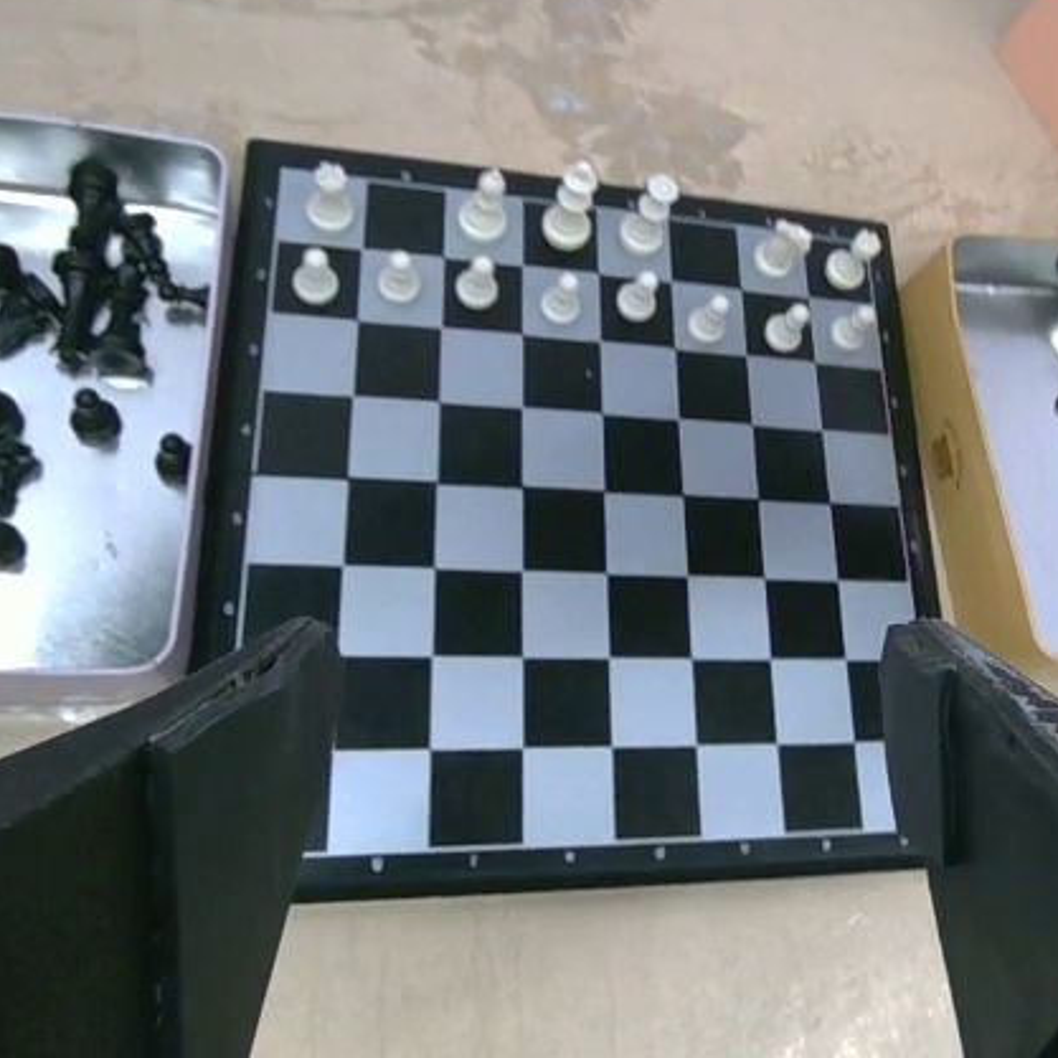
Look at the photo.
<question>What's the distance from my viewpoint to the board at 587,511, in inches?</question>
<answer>16.3 in.</answer>
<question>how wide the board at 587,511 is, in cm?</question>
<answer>27.9 cm.</answer>
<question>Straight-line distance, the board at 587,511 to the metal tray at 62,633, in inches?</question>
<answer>7.2 in.</answer>
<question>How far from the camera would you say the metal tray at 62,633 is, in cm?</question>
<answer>35.8 cm.</answer>
